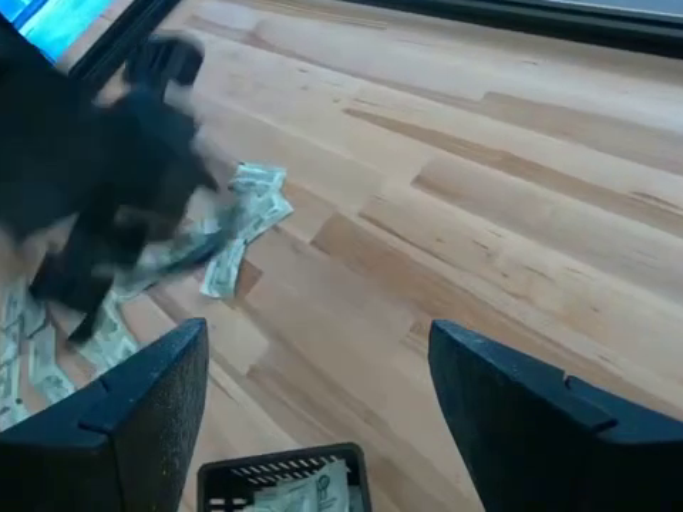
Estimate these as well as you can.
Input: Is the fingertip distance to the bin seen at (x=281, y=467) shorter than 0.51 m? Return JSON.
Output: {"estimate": true}
